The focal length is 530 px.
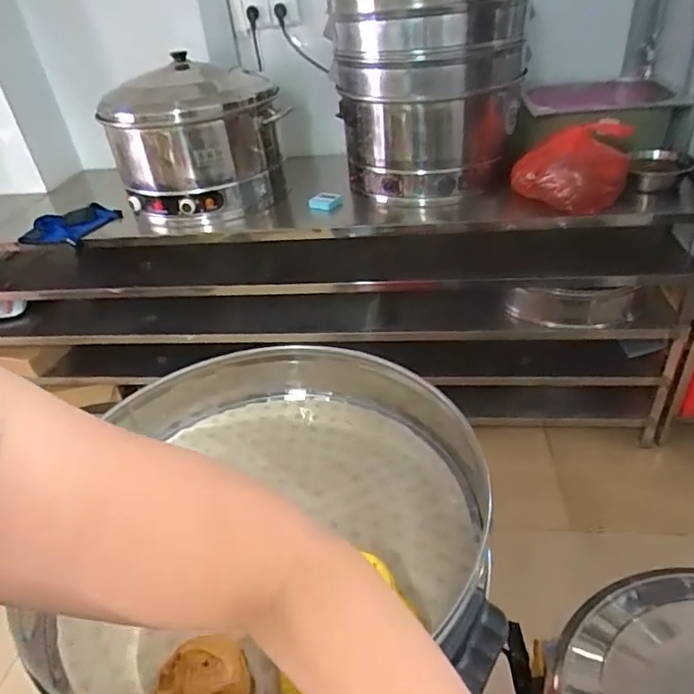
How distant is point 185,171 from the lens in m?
1.452

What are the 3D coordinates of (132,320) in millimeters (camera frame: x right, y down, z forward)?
(-691, -85, 1719)

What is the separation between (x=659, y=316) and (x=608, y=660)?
852mm

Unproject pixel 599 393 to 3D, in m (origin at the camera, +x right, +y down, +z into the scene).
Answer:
(0.743, 0.138, 1.568)

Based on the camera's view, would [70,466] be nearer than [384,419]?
Yes

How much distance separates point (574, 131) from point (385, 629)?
4.255ft

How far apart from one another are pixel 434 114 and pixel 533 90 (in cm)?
41.8

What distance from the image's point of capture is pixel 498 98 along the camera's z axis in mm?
1266

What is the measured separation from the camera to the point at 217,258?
1.538 meters

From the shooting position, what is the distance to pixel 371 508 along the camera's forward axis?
0.662 m

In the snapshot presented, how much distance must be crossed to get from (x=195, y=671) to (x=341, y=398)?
1.463 ft

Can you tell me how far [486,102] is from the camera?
1.273 m

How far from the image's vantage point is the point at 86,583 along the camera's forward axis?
0.224m

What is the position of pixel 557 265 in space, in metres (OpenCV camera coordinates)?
(0.655, -0.254, 1.658)

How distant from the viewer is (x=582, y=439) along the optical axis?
1.663m

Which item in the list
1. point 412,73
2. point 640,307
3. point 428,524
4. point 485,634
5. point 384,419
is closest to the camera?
point 485,634

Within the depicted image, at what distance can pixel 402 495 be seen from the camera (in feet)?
2.206

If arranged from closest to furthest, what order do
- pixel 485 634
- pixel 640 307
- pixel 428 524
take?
pixel 485 634 → pixel 428 524 → pixel 640 307

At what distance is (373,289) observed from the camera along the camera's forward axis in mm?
1508

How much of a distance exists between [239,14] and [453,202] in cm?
95.4

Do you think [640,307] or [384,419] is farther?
[640,307]

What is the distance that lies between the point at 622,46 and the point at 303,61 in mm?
918

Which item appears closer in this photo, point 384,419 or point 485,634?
point 485,634
